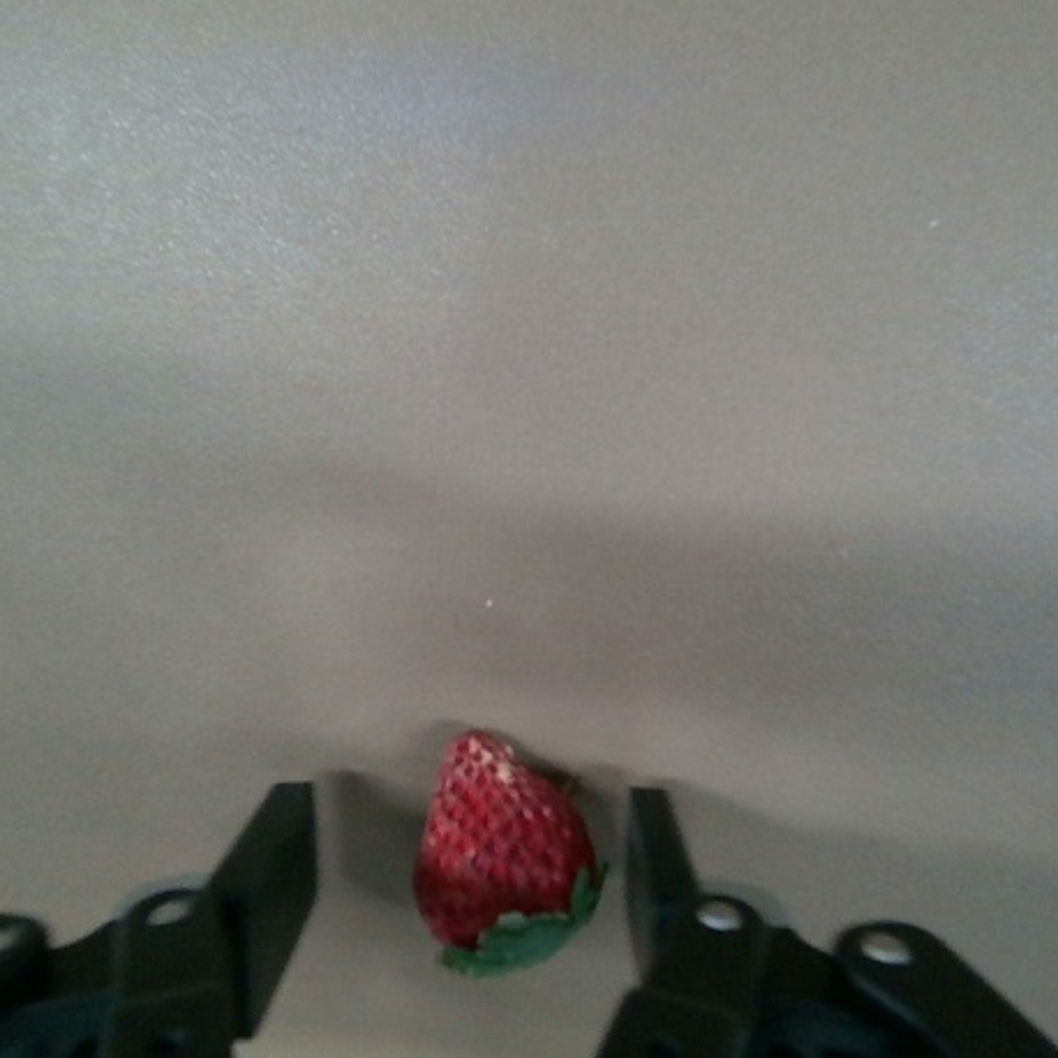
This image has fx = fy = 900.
What width must the gripper clear to close on the strawberry? Tell me briefly.
I'd say 30 millimetres.
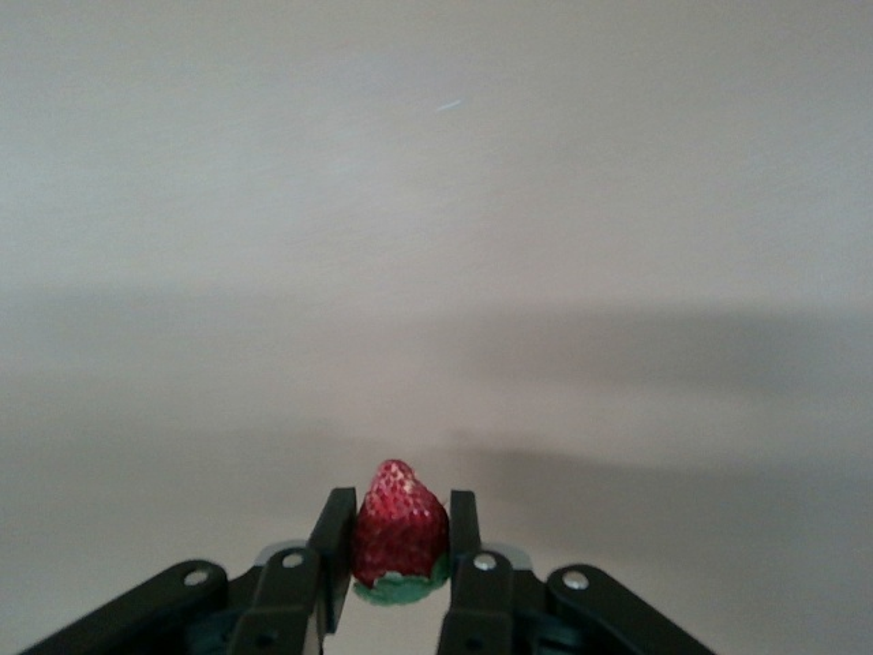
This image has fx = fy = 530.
What width must the gripper clear to close on the red strawberry? Tell me briefly.
I'd say 24 millimetres.
